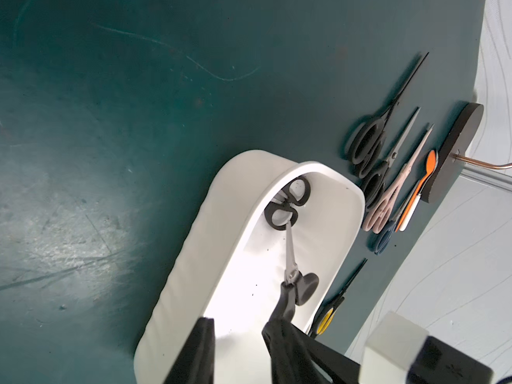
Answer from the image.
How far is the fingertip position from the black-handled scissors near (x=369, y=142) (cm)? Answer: 29.5
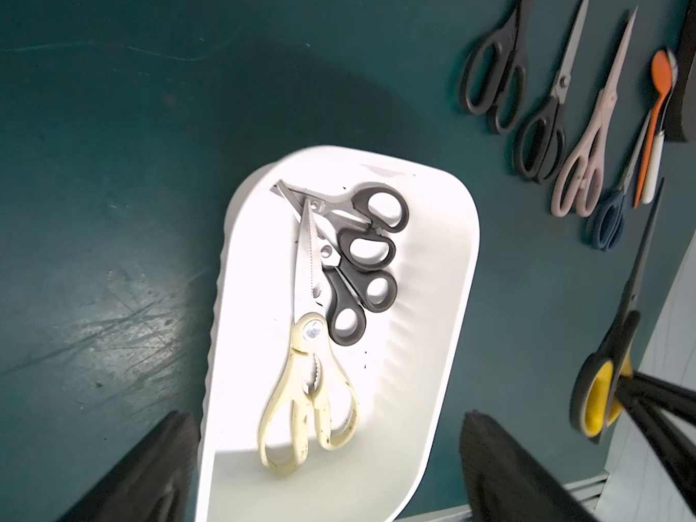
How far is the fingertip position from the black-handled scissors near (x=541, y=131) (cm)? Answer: 33.2
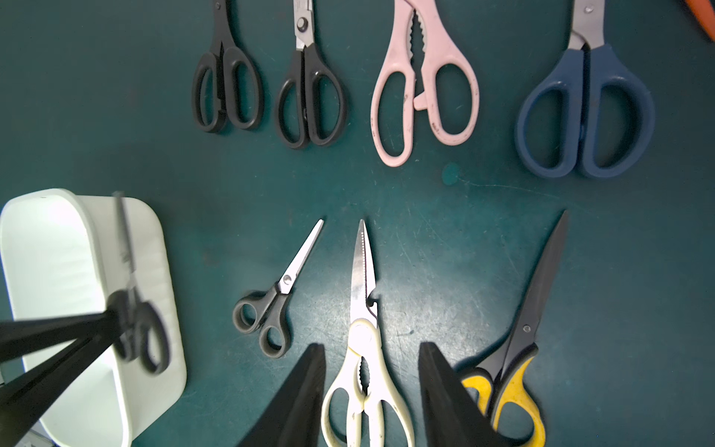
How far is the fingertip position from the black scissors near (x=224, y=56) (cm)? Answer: 26.1
